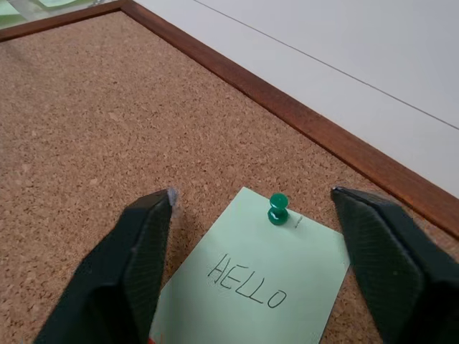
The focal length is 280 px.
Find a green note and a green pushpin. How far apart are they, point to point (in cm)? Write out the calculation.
Green note: pixel (257, 283), depth ≈ 9.7 cm
Green pushpin: pixel (278, 208), depth ≈ 10.4 cm
Gap in the image plane ≈ 2.6 cm
Depth gap = 10.4 - 9.7 = 0.7 cm
Total distance = √(gap in the image plane² + depth gap²) = √(2.6² + 0.7²) = 2.7 cm
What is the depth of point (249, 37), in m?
0.242
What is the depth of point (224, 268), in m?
0.100
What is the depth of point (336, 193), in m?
0.111
